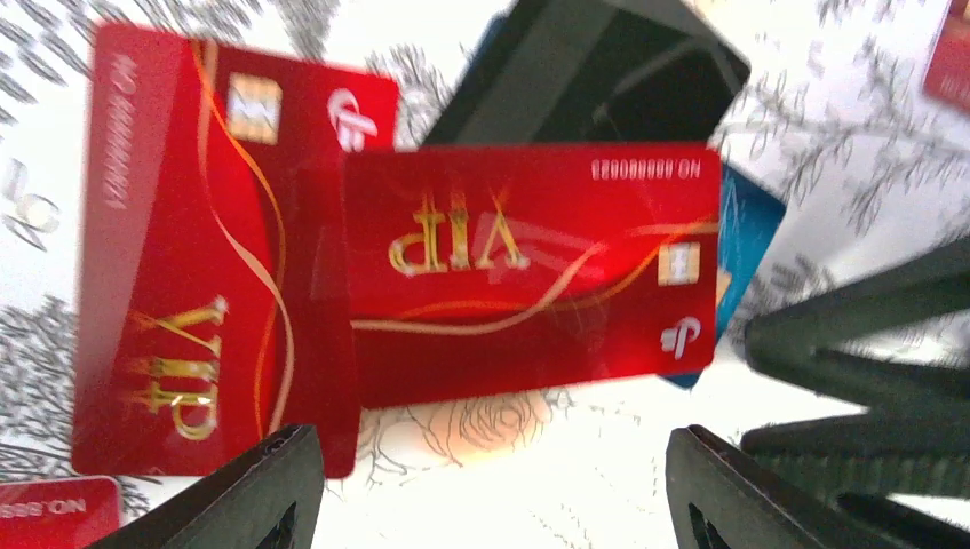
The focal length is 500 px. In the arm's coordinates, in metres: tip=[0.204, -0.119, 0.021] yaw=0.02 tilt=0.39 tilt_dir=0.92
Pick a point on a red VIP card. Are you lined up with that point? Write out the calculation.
Red VIP card: at (533, 251)
Where the gripper would land: (476, 414)
Offset right in the image ≈ 0.012 m
Offset up in the image ≈ 0.037 m
Image right, in the arm's axes = (cos(yaw), sin(yaw)) = (cos(0.02), sin(0.02)) = (1.000, 0.020)
Image up, in the arm's axes = (-sin(yaw), cos(yaw)) = (-0.020, 1.000)
Move = offset right * image right + offset up * image up = 0.012 * (1.000, 0.020) + 0.037 * (-0.020, 1.000) = (0.011, 0.037) m
New position = tip + move = (0.204, -0.119) + (0.011, 0.037) = (0.215, -0.082) m
Length of the move = sqrt(0.011^2 + 0.037^2) = 0.039 m
Lined up (within 0.02 m)? 0.039 >= 0.02, so no
